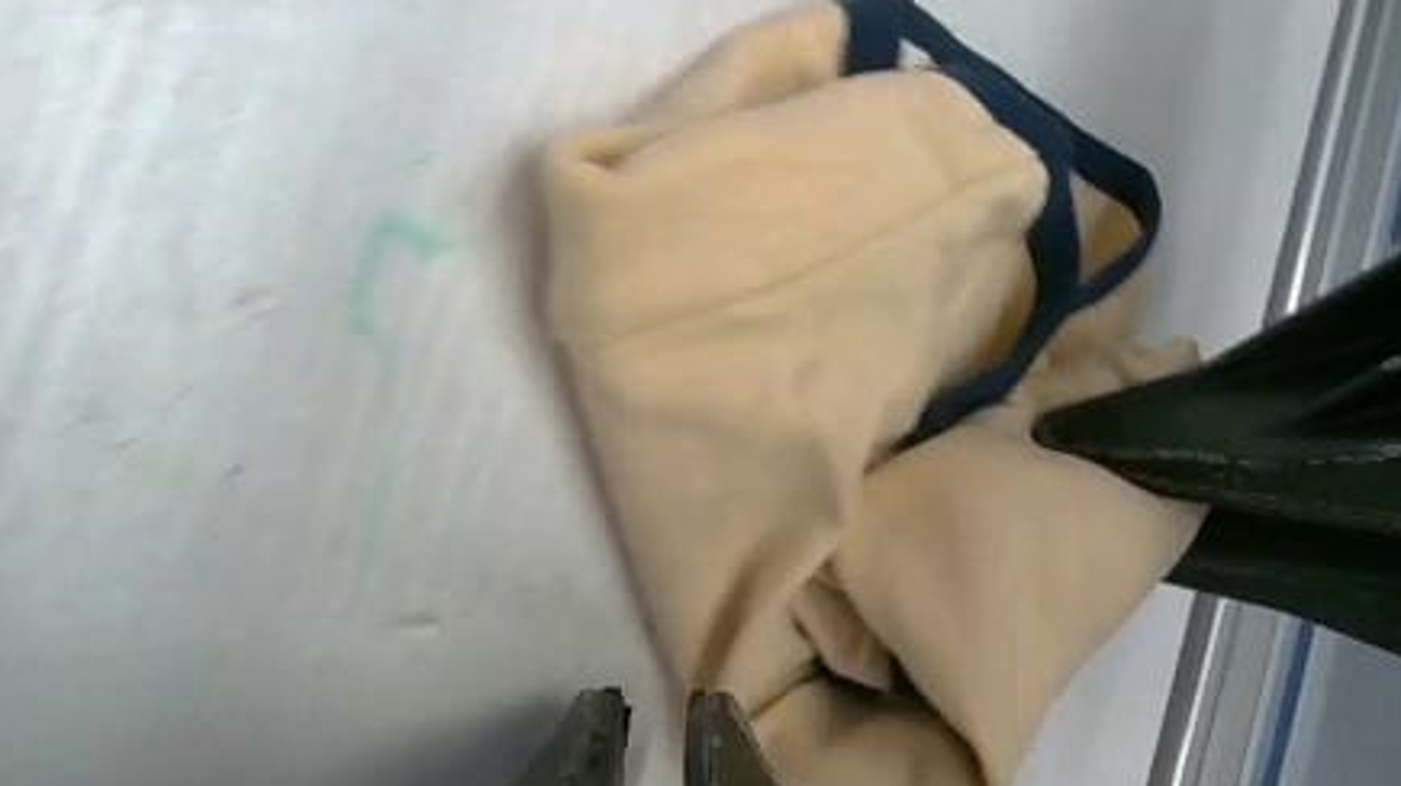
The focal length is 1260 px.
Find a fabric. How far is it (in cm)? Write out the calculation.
Pixel: (848, 256)
Endpoints: (776, 20), (1019, 764)
Apparent size = √((1019 - 776)² + (764 - 20)²) = 783 px
Real size ≈ 10.0 cm
Distance = focal length × real size / apparent size = 1260 × 10.0 / 783 = 16.1 cm
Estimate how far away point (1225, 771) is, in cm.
31.6
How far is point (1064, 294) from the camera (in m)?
0.193
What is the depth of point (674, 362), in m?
0.138
